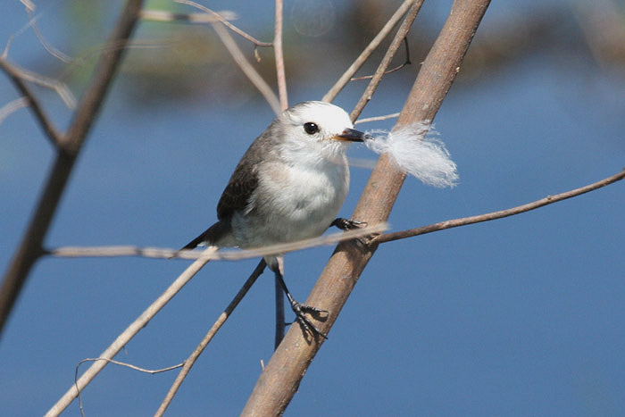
is the small bird at (288, 188) thinner than 36 mm across
Answer yes or no.
No
